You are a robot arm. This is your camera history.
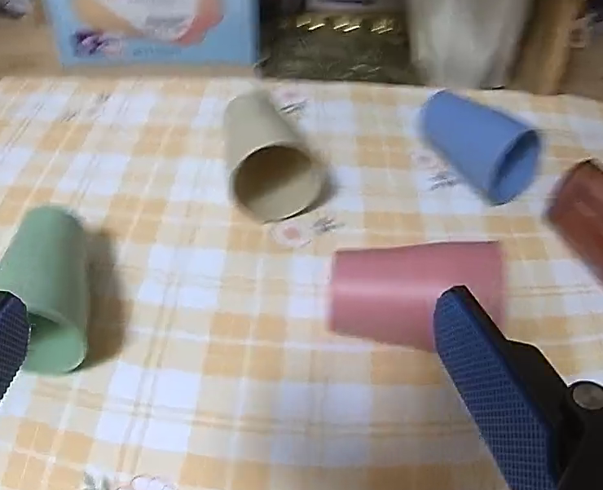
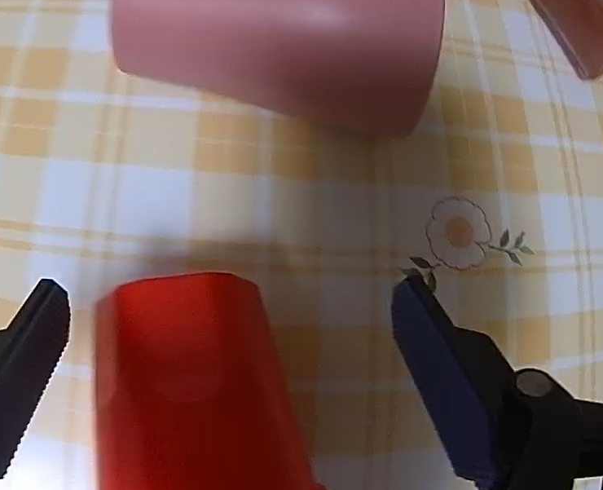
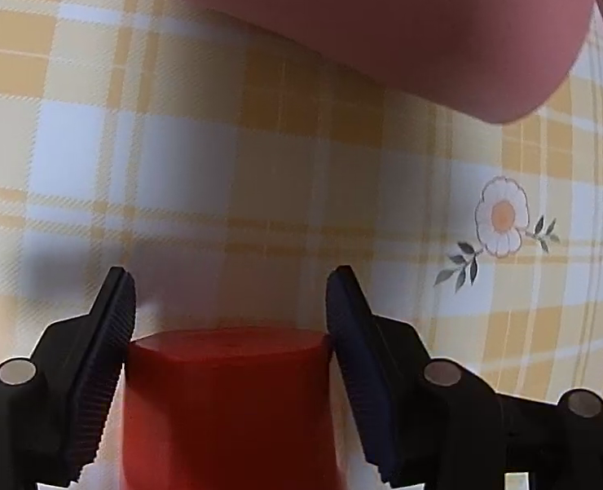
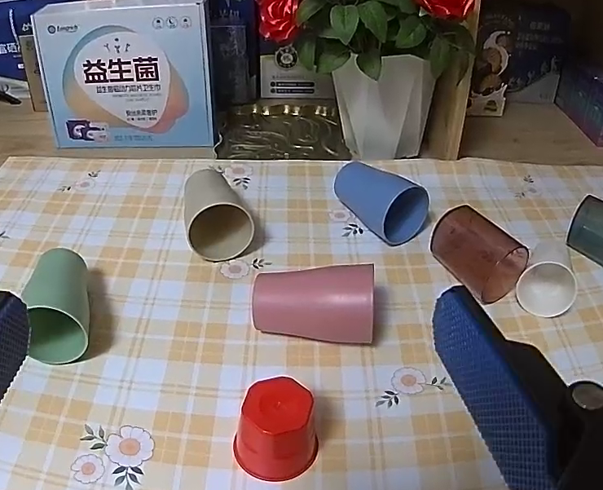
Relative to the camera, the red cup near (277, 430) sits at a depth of 32.3 cm.
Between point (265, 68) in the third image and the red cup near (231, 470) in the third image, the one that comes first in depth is the red cup near (231, 470) in the third image.
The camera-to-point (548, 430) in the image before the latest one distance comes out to 7.6 cm.
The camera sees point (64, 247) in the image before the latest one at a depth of 12.6 cm.
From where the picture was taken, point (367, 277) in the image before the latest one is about 16.3 cm away.
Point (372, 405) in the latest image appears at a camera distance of 41.6 cm.
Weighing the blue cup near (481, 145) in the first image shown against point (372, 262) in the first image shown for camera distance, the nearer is point (372, 262) in the first image shown.
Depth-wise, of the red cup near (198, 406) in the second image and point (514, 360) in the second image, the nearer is the red cup near (198, 406) in the second image.
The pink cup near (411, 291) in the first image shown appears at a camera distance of 29.1 cm.
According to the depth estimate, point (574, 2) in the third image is 10.1 cm from the camera.
